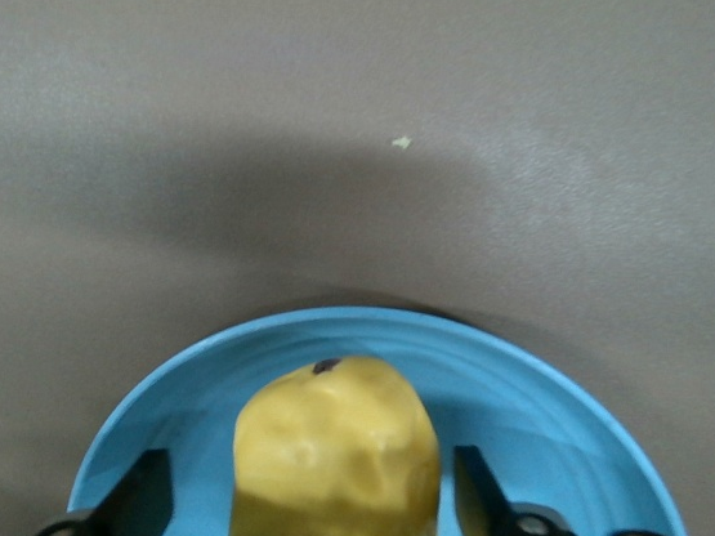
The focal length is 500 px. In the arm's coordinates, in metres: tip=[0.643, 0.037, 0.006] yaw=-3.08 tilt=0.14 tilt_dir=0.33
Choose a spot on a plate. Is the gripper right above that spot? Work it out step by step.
Plate: at (553, 445)
Where the gripper would land: (313, 460)
Error right in the picture: about 0.074 m
Error up in the picture: about 0.011 m
Picture right, in the arm's axes = (cos(yaw), sin(yaw)) = (cos(-3.08), sin(-3.08)) = (-0.998, -0.062)
Picture up, in the arm's axes = (-sin(yaw), cos(yaw)) = (0.062, -0.998)
Move = error right * picture right + error up * picture up = 0.074 * (-0.998, -0.062) + 0.011 * (0.062, -0.998) = (-0.073, -0.016) m
Target = tip + move = (0.643, 0.037) + (-0.073, -0.016) = (0.570, 0.021) m
Length of the move = sqrt((-0.073)^2 + (-0.016)^2) = 0.075 m
Lined up (within 0.02 m)? 0.075 >= 0.02, so no
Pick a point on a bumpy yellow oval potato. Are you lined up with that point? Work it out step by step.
Bumpy yellow oval potato: at (338, 456)
Where the gripper would land: (313, 460)
Error right in the picture: about 0.014 m
Error up in the picture: about 0.023 m
Picture right, in the arm's axes = (cos(yaw), sin(yaw)) = (cos(-3.08), sin(-3.08)) = (-0.998, -0.062)
Picture up, in the arm's axes = (-sin(yaw), cos(yaw)) = (0.062, -0.998)
Move = error right * picture right + error up * picture up = 0.014 * (-0.998, -0.062) + 0.023 * (0.062, -0.998) = (-0.013, -0.024) m
Target = tip + move = (0.643, 0.037) + (-0.013, -0.024) = (0.630, 0.013) m
Length of the move = sqrt((-0.013)^2 + (-0.024)^2) = 0.027 m
Lined up (within 0.02 m)? 0.027 >= 0.02, so no
